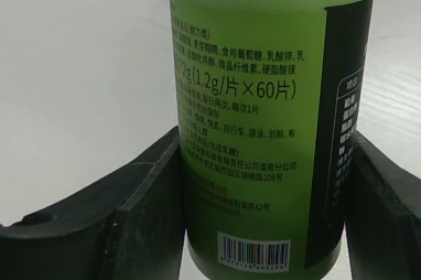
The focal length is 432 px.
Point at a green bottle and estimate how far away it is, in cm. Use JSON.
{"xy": [268, 97], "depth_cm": 9.2}
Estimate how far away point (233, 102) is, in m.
0.093
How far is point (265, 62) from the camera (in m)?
0.088
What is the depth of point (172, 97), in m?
0.337
